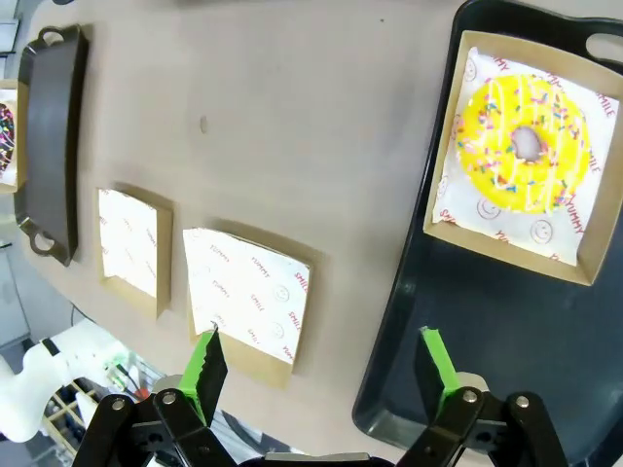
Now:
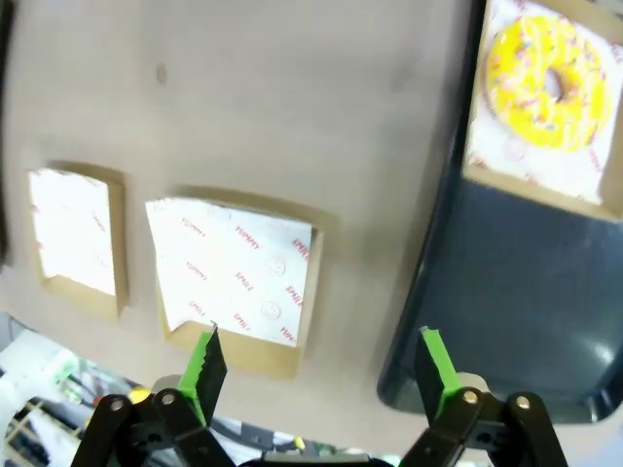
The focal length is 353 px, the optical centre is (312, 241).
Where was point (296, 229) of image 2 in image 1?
[298, 265]
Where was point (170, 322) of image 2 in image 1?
[197, 328]
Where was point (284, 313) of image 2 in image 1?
[286, 334]
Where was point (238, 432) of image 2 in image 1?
[259, 441]
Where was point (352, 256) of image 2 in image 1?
[343, 293]
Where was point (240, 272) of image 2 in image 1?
[254, 295]
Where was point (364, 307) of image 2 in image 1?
[351, 339]
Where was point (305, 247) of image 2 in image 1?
[304, 281]
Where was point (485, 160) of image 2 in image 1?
[455, 218]
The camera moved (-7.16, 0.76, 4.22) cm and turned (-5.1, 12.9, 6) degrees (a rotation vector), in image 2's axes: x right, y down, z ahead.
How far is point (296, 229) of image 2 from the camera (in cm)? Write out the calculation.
Same point in image 1: (298, 265)
Lens distortion: small
Without the rotation = (298, 265) rotated by (5.1, -12.9, -6) degrees = (218, 239)
Disparity in x = 218 - 296 = -78 px
Pixels from centre = 218 - 312 = -94 px
Depth = (focal length · move right - pixels from centre · move ahead) / disparity = (353 · (-7.16) - (-94) · 4.22) / (-78) = (-2527.48 - (-396.68)) / (-78) = -2130.8 / (-78) = 27.3 cm
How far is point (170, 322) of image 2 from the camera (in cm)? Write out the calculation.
Same point in image 1: (197, 328)
Lens distortion: too large to triangulate
Estimated depth ≈ 30.6 cm
